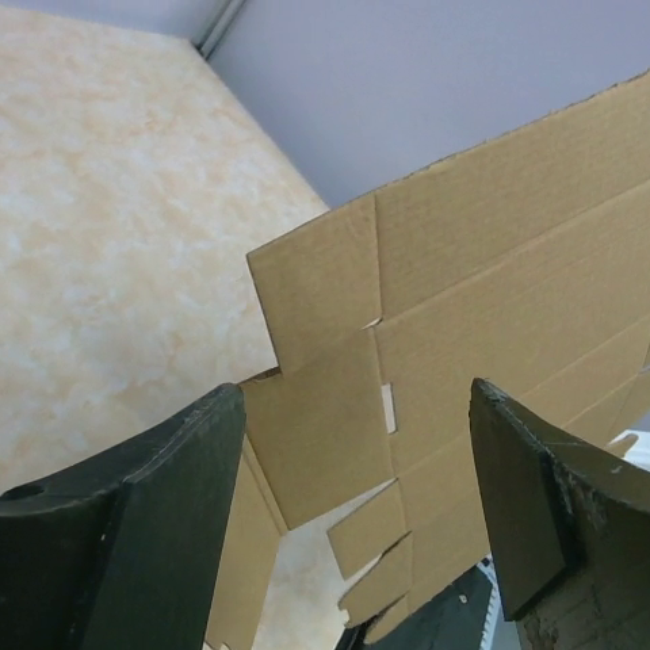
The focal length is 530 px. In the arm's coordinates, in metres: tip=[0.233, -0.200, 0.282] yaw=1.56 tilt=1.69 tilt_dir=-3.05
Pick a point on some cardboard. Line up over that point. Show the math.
Cardboard: pixel (526, 264)
Going straight down, the gripper lands at: (256, 473)
Offset right in the image ≈ 0.051 m
Offset up in the image ≈ 0.068 m
Image right, in the arm's axes = (cos(yaw), sin(yaw)) = (cos(1.56), sin(1.56)) = (0.011, 1.000)
Image up, in the arm's axes = (-sin(yaw), cos(yaw)) = (-1.000, 0.011)
Move = offset right * image right + offset up * image up = 0.051 * (0.011, 1.000) + 0.068 * (-1.000, 0.011) = (-0.067, 0.052) m
Goal = tip + move = (0.233, -0.200) + (-0.067, 0.052) = (0.166, -0.148) m
Distance to move = sqrt((-0.067)^2 + 0.052^2) = 0.085 m
Lined up to begin with (within 0.02 m)? 0.085 >= 0.02, so no
